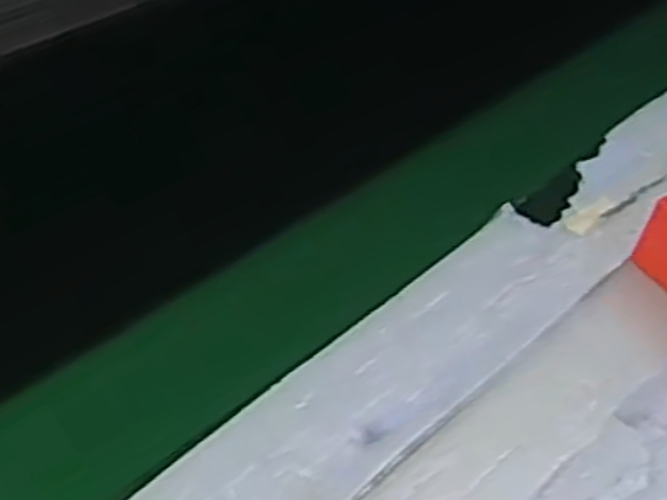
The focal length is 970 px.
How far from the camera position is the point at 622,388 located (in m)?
0.63

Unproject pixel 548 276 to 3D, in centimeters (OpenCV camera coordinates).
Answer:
(15.3, 2.0, 71.5)

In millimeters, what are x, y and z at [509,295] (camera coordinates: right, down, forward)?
(122, 33, 691)

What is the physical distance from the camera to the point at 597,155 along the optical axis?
0.85 meters

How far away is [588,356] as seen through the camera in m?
0.64

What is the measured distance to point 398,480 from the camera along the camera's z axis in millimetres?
545

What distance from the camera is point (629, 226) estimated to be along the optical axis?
0.78m

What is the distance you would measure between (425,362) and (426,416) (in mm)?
44

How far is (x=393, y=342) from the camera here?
0.62m

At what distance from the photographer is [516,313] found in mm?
678

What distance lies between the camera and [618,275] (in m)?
0.74

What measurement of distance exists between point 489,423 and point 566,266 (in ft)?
0.63

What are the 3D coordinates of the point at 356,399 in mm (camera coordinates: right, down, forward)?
(13, 90, 580)

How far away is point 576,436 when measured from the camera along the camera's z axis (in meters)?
0.60
